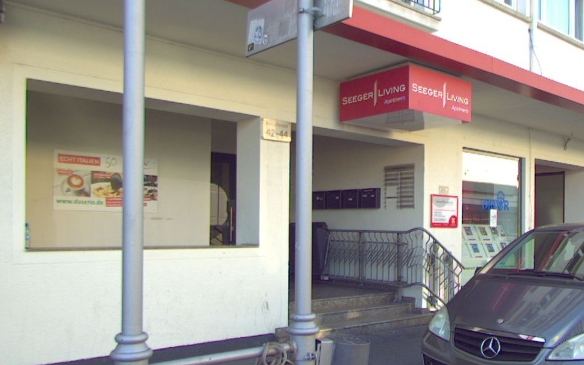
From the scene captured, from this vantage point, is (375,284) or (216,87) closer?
(216,87)

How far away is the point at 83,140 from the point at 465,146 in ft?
19.3

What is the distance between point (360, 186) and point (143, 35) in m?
7.88

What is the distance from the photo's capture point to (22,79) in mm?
5521

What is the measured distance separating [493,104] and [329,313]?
423cm

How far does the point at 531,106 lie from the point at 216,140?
5.49m

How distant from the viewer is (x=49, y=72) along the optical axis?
5662 millimetres

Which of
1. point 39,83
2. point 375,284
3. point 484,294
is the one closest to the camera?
point 484,294

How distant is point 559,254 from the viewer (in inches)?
248

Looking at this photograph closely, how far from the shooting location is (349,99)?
7554 millimetres

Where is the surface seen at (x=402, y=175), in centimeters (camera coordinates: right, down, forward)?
(176, -10, 922)

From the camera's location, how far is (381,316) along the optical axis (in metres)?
8.25

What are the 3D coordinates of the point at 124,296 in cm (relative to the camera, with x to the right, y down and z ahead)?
(-168, 111, 599)

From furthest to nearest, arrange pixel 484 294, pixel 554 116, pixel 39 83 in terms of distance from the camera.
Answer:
pixel 554 116
pixel 39 83
pixel 484 294

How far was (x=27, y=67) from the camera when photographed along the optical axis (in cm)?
556

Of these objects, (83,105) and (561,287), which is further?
(83,105)

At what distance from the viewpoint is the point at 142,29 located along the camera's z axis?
2.30 m

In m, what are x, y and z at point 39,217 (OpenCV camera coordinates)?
(-3.10, 0.43, 7.46)

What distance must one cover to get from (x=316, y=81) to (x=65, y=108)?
19.0ft

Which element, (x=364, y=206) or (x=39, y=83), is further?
(x=364, y=206)

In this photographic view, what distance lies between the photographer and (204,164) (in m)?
8.88

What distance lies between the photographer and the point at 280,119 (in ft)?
23.6

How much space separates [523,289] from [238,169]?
3867mm
